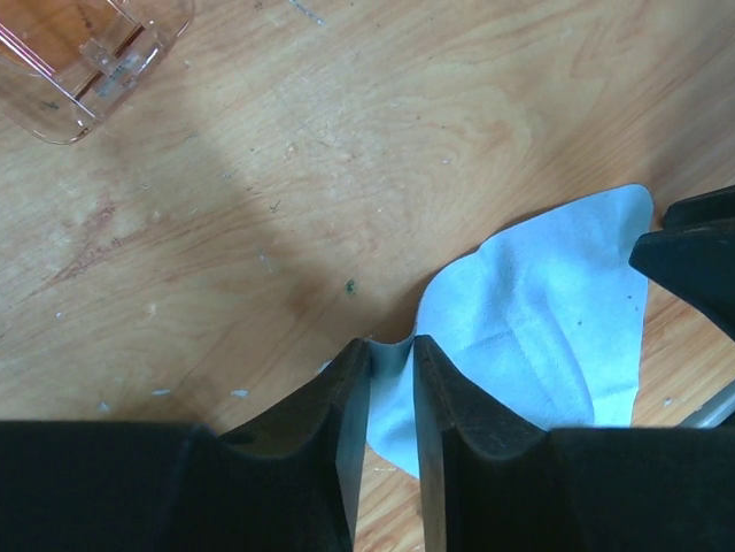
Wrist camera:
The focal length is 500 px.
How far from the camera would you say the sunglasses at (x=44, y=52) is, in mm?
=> about 104 mm
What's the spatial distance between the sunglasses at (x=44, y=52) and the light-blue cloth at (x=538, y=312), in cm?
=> about 15.0 cm
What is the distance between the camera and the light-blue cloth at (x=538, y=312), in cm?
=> about 16.6 cm
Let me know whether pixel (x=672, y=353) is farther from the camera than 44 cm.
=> no
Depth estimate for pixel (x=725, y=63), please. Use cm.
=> about 16.5 cm
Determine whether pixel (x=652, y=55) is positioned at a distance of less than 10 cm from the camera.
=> no
